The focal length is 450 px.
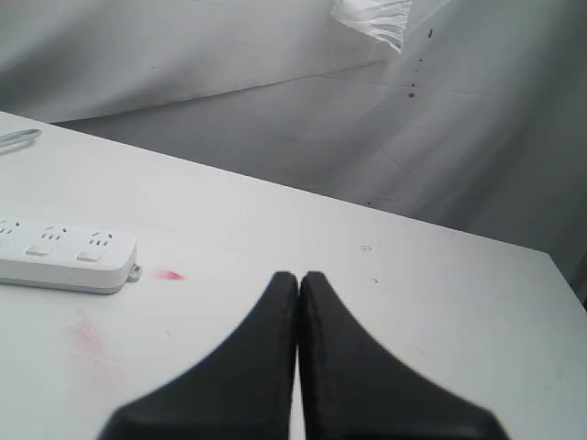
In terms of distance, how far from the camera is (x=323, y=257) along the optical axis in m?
0.554

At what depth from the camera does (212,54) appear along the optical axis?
2.941ft

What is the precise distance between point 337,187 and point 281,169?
13.3 centimetres

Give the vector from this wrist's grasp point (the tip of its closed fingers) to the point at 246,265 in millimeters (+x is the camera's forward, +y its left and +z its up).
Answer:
(383, 53, -37)

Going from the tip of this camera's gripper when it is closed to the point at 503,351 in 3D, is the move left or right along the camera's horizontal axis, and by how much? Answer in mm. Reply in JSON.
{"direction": "right", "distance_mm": 216}

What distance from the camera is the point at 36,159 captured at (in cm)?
61.7

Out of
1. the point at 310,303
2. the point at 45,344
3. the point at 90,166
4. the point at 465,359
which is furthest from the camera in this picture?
the point at 90,166

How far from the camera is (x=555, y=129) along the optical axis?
92.5 centimetres

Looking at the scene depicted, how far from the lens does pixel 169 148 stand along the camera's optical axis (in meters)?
0.986

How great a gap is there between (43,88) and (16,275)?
676mm

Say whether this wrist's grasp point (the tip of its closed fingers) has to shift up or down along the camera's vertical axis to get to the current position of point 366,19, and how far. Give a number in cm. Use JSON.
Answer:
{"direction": "up", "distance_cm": 35.4}

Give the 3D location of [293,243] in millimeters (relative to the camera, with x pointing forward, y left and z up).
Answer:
(567, -2, -53)

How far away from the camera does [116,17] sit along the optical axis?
34.33 inches

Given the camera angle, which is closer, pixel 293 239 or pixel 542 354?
pixel 542 354

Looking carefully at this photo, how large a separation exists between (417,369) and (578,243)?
2.656 ft

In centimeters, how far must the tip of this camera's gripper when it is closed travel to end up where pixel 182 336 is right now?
29.7

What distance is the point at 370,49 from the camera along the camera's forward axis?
2.882 ft

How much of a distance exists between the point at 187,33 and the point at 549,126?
0.746 m

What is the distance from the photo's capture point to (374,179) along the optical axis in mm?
993

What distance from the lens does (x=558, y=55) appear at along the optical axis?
2.837 feet

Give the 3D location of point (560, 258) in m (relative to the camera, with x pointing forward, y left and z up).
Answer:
(1.046, -0.615, -0.129)

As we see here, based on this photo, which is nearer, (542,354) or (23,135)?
(542,354)

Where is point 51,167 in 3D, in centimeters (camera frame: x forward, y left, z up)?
(60.8, 32.1, 4.6)

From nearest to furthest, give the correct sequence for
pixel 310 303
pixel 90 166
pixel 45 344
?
pixel 310 303 < pixel 45 344 < pixel 90 166

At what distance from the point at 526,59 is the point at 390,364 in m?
0.956

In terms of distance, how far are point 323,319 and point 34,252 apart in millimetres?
388
